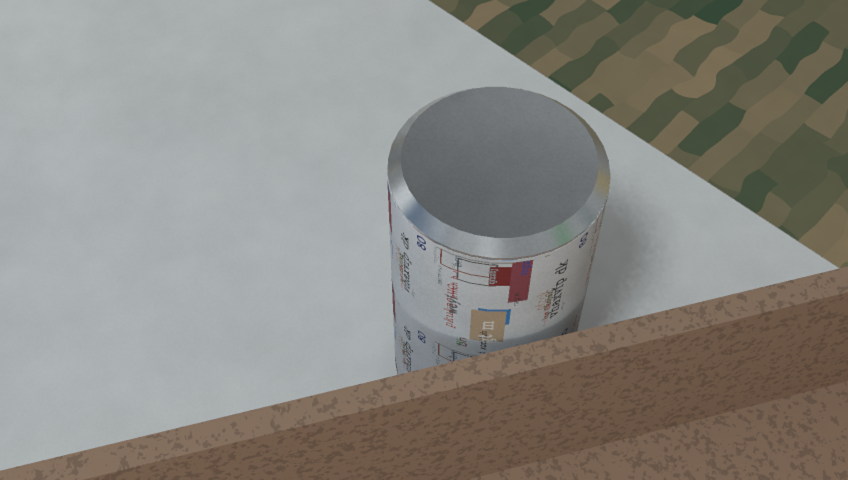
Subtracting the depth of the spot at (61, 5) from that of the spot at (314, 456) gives -19.9 centimetres.
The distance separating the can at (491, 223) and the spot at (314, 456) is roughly 9.6 centimetres.
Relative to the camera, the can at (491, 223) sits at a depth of 29.7 centimetres.
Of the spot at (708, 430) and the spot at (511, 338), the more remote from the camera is the spot at (708, 430).
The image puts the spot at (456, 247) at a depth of 29.7 centimetres.
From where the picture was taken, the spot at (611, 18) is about 156.7 centimetres away.
